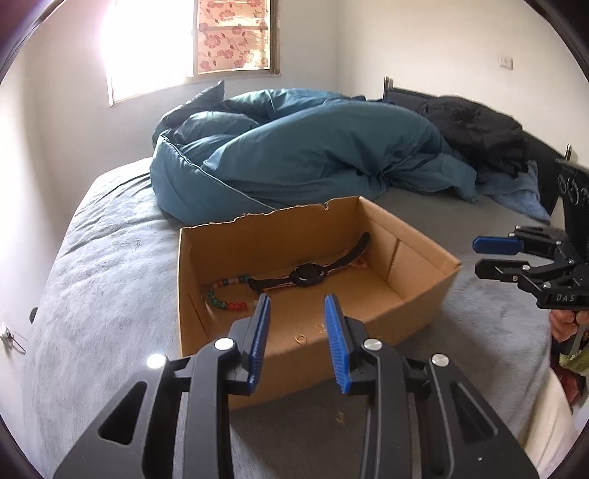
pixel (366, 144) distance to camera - 50.7 cm
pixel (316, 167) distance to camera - 48.9 cm
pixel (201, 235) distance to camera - 29.5 cm
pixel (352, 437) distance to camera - 16.1 cm
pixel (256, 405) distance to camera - 19.3 cm
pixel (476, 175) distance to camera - 68.0 cm
